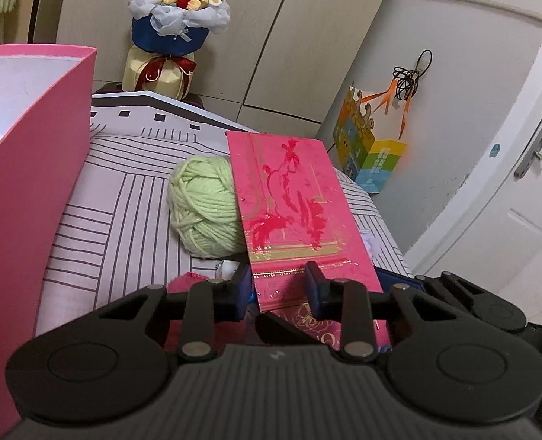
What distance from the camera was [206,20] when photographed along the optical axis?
478 millimetres

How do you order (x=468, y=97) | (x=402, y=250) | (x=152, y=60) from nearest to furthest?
(x=468, y=97)
(x=152, y=60)
(x=402, y=250)

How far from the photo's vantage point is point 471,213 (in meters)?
0.569

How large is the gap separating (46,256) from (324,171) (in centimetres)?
22.3

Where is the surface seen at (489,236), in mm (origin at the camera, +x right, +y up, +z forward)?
(670, -62, 657)

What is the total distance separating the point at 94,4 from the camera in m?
0.502

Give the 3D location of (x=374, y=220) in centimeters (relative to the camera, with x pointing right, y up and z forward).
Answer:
(14.7, -0.2, 37.4)

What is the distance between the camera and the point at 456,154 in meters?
0.520

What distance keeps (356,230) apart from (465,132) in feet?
1.723

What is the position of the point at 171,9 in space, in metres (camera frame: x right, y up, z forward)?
(-0.210, 0.430, 0.423)

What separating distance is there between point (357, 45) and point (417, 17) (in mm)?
268

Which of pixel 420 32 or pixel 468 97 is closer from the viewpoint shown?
pixel 468 97

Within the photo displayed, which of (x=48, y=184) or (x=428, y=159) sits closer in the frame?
(x=48, y=184)

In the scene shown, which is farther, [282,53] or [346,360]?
[282,53]

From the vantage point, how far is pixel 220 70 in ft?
2.648

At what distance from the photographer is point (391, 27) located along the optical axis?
2.431ft

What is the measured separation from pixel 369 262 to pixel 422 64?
0.736m

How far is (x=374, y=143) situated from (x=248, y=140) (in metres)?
0.498

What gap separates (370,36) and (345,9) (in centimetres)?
17.4

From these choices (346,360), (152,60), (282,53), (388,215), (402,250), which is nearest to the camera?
(346,360)

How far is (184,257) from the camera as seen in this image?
213 mm

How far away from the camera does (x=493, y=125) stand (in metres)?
0.426

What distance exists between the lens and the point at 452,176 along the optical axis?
0.530 m
